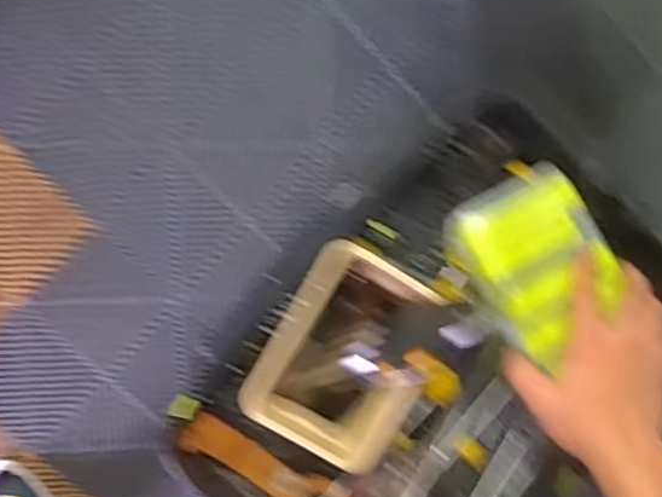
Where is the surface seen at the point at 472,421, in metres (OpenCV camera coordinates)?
(0.137, 0.167, 0.640)

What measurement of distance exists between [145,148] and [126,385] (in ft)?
1.413

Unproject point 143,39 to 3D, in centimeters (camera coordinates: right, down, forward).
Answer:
(-32.9, -35.8, 128.7)

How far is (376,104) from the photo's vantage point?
1321 millimetres

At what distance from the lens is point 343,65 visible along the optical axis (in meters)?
1.322

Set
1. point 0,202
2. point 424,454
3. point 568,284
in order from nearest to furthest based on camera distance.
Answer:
1. point 568,284
2. point 424,454
3. point 0,202

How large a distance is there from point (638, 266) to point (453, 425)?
215 mm

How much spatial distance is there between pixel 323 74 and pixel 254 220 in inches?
11.54

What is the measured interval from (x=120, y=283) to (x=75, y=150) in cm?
24.2

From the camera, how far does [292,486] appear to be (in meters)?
0.622

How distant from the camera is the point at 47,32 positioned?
1241mm

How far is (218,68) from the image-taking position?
4.269 feet

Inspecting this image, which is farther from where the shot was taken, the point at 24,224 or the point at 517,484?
the point at 24,224

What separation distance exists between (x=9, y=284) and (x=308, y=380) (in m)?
0.875

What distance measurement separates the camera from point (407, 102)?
1.316 metres

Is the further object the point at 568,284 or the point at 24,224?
the point at 24,224

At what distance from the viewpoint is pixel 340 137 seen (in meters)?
1.329

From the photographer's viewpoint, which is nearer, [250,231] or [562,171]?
[562,171]

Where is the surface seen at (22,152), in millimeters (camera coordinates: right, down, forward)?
(-535, -158, 1246)

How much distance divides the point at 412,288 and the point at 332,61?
851 mm

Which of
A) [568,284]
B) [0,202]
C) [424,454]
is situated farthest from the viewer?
[0,202]

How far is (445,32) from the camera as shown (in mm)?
1322

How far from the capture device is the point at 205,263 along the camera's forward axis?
129.9cm
